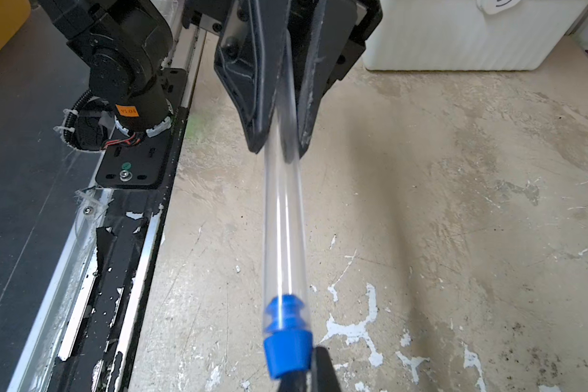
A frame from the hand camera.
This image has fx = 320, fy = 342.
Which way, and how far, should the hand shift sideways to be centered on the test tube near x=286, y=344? left: 0.6 centimetres
